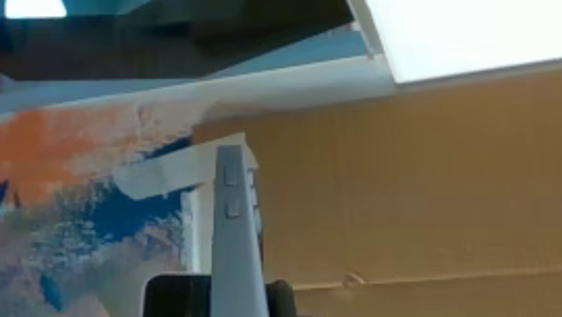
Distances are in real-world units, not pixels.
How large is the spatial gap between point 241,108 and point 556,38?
0.366m

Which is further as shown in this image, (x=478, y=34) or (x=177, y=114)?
(x=177, y=114)

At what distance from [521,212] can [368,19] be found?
0.271 m

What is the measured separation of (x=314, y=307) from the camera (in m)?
0.783

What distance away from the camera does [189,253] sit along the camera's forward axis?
2.764 ft

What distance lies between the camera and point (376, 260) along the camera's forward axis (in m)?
0.772

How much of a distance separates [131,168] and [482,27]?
47.1 centimetres

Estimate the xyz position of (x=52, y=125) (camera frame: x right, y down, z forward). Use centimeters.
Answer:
(-32.7, -4.7, 93.9)

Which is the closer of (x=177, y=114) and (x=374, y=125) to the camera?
(x=374, y=125)

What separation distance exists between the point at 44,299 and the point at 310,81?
18.19 inches

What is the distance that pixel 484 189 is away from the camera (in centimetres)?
75.4

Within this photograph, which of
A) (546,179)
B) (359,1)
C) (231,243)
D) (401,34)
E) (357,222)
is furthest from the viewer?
(357,222)

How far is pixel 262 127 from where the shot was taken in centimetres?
84.3

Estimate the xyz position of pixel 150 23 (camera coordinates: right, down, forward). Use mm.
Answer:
(-156, -160, 788)

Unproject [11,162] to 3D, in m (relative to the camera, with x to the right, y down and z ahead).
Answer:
(-0.393, 0.006, 0.950)

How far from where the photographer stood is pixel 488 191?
2.470ft

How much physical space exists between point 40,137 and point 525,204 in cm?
64.2

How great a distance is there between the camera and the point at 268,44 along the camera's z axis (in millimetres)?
803

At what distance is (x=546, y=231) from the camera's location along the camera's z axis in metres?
0.729

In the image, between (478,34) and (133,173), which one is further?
(133,173)

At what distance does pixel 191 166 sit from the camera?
86.3 centimetres

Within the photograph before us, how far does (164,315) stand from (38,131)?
80.1 cm

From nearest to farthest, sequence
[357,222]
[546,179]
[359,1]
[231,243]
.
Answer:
[231,243] → [359,1] → [546,179] → [357,222]
